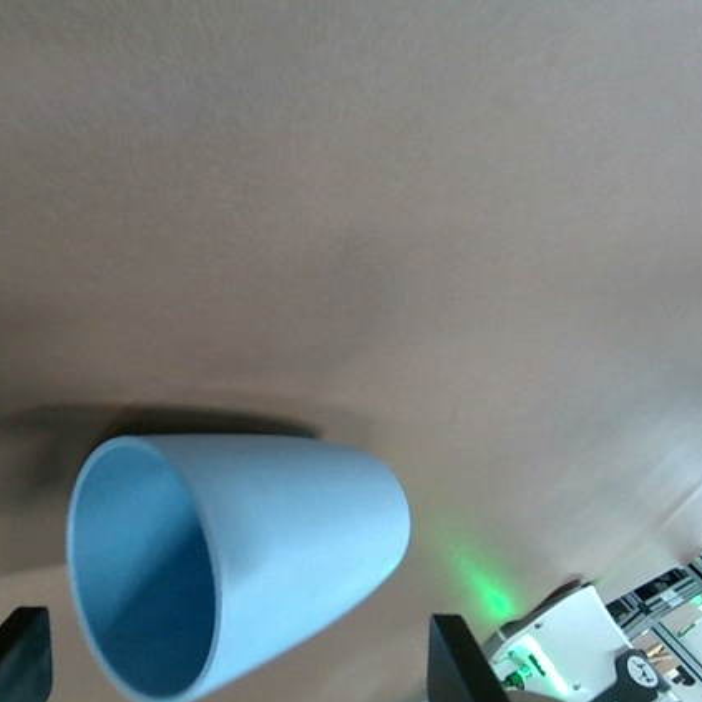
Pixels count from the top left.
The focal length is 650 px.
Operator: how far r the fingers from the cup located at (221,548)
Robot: Roughly 2.7 cm.
